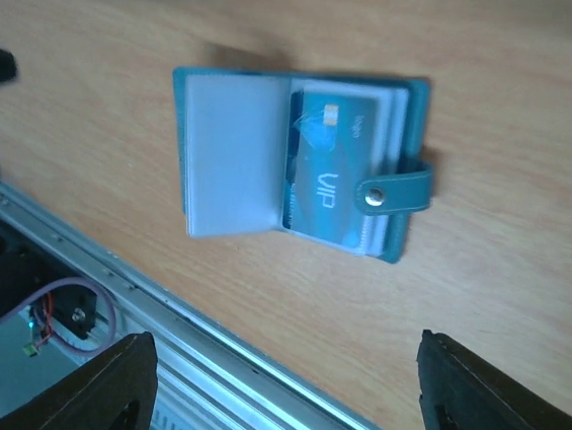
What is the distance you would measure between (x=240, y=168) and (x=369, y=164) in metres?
0.076

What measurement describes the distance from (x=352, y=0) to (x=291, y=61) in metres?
0.048

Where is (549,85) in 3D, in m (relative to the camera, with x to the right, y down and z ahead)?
(0.122, -0.060, 0.183)

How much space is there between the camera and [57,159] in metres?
0.384

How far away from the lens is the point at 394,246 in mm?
231

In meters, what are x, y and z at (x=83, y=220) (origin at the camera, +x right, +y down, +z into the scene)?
(-0.199, 0.005, 0.388)

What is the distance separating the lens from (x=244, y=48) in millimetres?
254

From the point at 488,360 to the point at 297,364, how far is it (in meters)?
0.134

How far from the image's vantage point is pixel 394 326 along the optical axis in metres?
0.254

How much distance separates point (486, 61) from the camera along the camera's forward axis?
19.2 cm

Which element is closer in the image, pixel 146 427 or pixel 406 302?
pixel 146 427

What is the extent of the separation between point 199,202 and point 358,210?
0.310 ft

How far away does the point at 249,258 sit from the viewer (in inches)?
11.72

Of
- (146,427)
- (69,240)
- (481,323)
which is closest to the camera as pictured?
(146,427)

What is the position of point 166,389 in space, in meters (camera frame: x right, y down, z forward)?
(-0.116, 0.170, 0.386)

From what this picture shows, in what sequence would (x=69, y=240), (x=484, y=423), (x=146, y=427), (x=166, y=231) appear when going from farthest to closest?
(x=69, y=240), (x=166, y=231), (x=146, y=427), (x=484, y=423)

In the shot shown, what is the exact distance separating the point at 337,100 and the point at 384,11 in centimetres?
5.1

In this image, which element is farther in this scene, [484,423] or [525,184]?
[525,184]

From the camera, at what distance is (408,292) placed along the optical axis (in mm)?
243

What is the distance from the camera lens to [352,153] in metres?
0.222

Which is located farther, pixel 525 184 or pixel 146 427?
pixel 525 184

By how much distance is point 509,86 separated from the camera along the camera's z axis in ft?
0.624

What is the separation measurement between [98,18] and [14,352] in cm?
47.1
